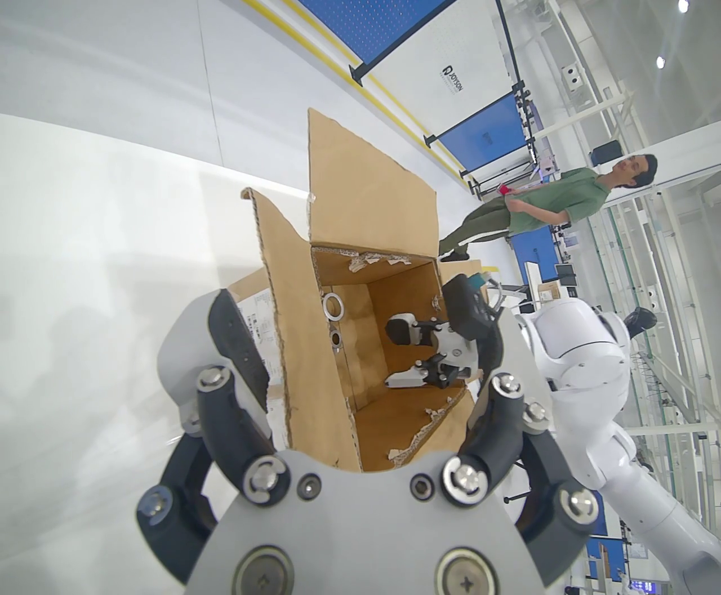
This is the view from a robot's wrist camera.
When you look at this photo, can you tell me which of the two, the point at (178,249) or the point at (621,60), is positioned farther away from the camera that took it?
point at (621,60)
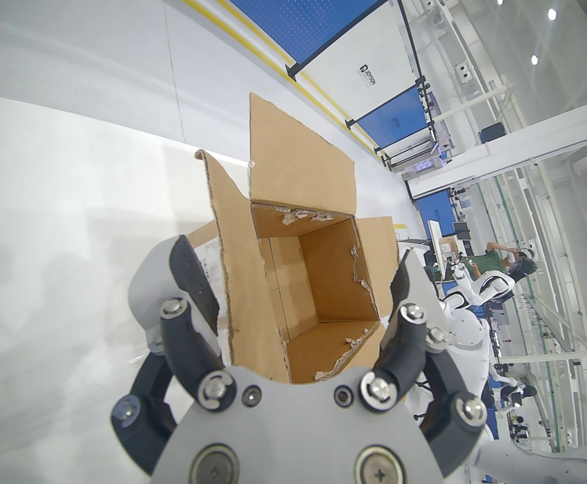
When you look at this photo, can you tell me which of the two, the point at (448,191) or the point at (111,275), is positioned farther away from the camera that took it?
point at (448,191)
